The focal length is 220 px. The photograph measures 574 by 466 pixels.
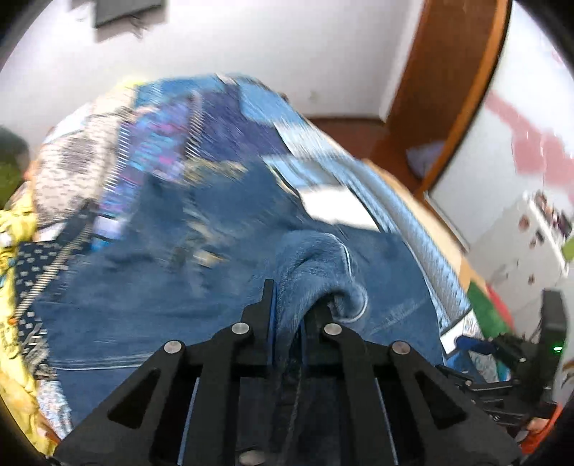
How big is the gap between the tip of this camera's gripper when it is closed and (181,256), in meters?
0.130

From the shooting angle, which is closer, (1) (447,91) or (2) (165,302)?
(2) (165,302)

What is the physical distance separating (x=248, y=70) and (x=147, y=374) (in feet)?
4.907

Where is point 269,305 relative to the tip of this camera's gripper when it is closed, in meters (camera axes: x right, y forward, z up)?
(-0.007, -0.041, 0.004)

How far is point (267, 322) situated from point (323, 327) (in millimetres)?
21

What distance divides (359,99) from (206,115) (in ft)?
5.782

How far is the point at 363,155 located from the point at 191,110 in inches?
54.11

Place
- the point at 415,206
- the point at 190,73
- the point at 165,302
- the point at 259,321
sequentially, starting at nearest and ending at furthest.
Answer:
the point at 259,321 < the point at 165,302 < the point at 415,206 < the point at 190,73

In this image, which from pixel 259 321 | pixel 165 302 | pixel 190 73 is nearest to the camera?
pixel 259 321

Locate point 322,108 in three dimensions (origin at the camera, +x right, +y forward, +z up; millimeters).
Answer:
(290, 1587, 1010)

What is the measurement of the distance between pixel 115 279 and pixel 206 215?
12.9 centimetres

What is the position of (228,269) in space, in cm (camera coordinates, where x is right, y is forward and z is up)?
(-5.9, 21.3, -3.7)

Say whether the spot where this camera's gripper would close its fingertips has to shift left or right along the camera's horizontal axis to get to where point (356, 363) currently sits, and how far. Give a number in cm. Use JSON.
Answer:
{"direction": "right", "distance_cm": 2.2}

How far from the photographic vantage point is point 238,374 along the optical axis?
6.0 cm

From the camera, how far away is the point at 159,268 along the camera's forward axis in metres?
0.196

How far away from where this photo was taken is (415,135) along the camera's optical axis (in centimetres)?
156.1

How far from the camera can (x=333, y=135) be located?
160.5 cm

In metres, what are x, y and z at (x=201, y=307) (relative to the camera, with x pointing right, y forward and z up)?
(-0.081, 0.189, -0.071)

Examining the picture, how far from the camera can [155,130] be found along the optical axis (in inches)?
14.34

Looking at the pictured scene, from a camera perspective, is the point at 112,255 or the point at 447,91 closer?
the point at 112,255

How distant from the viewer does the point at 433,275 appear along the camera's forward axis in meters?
0.257

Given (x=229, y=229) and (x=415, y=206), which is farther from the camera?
(x=415, y=206)

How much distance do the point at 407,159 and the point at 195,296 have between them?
1.737 m

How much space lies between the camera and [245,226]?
9.26 inches

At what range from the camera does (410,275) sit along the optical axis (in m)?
0.241

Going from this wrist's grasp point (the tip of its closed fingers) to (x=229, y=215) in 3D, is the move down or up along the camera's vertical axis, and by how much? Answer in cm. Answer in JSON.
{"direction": "up", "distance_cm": 5.2}

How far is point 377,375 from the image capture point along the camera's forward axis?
2.38 inches
